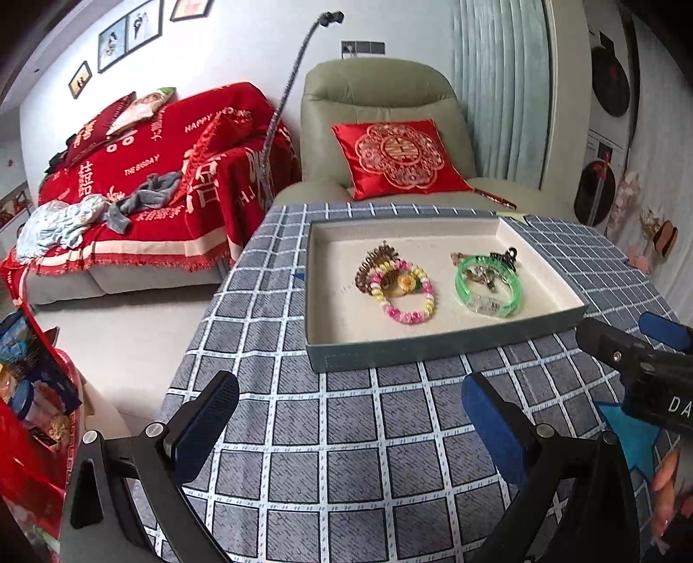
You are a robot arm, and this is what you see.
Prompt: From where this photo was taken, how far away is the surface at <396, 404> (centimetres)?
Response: 18.0 centimetres

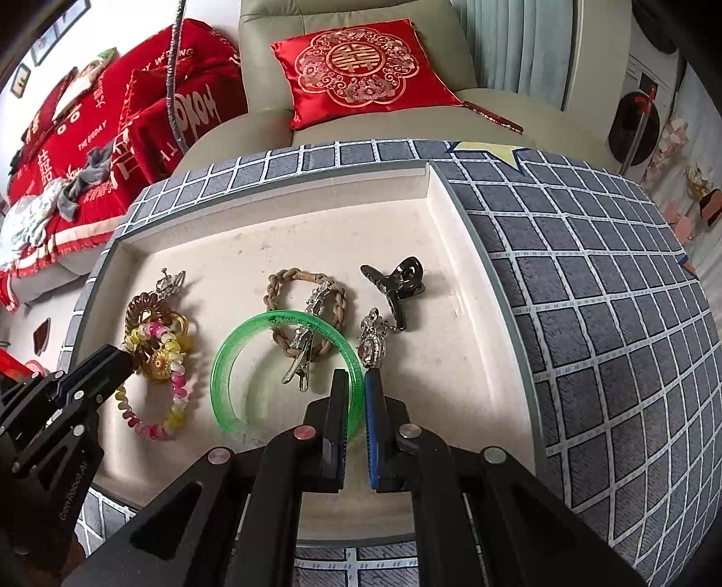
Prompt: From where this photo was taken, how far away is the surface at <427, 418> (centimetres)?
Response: 12.4 centimetres

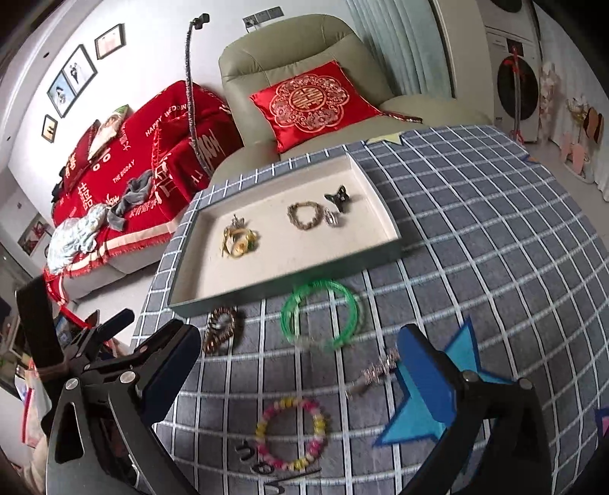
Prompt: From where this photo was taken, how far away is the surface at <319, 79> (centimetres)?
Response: 73.7 centimetres

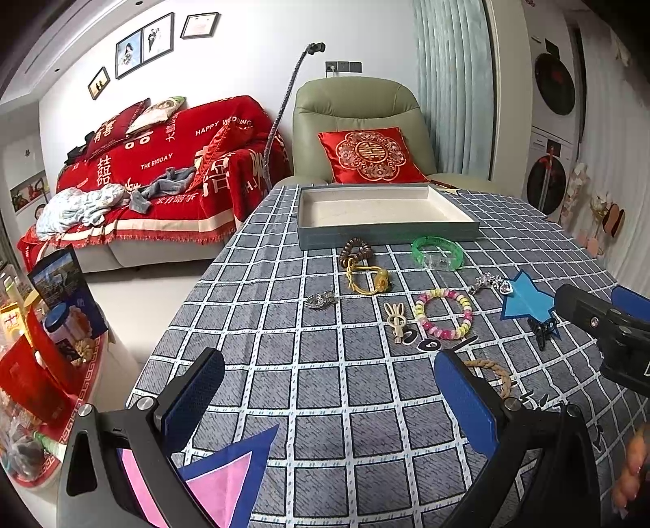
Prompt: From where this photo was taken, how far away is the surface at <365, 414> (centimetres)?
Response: 16.1 centimetres

